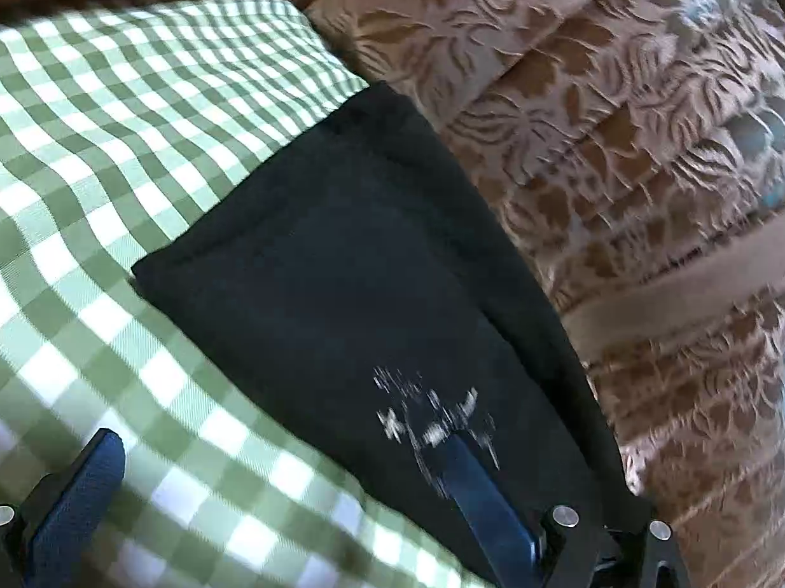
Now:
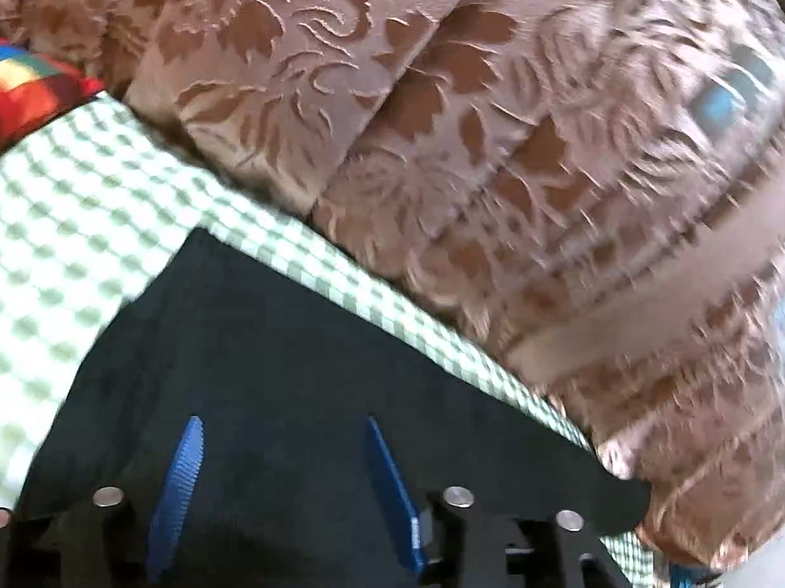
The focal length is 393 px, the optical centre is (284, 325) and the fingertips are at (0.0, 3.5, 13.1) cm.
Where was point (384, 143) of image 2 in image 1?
[507, 95]
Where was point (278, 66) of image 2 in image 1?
[447, 15]
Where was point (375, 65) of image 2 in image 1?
[515, 35]
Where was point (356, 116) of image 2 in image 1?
[494, 66]
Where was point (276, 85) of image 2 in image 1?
[442, 28]
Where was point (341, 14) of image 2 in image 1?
out of view
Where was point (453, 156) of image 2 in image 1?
[556, 115]
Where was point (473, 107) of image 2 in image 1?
[576, 84]
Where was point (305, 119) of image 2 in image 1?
[457, 57]
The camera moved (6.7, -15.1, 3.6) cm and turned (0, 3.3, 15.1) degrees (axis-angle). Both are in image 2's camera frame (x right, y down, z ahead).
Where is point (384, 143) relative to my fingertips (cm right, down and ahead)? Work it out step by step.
In image 1: (507, 95)
Lens distortion: too large to triangulate
Estimated depth ≈ 29.1 cm
Right of the camera ≈ 8.2 cm
Down from the camera ≈ -15.0 cm
From the fingertips = (right, down, depth) - fingertips = (8.2, -15.0, 29.1) - (0.0, 3.5, 13.1) = (8.2, -18.5, 16.0) cm
Would closing now pinch that exact spot? no
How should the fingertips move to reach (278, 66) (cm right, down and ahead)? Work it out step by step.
In image 1: (447, 15)
Lens distortion: too large to triangulate
Estimated depth ≈ 25.4 cm
Right of the camera ≈ -0.5 cm
Down from the camera ≈ -20.0 cm
From the fingertips = (right, down, depth) - fingertips = (-0.5, -20.0, 25.4) - (0.0, 3.5, 13.1) = (-0.5, -23.5, 12.3) cm
Would closing now pinch that exact spot? no
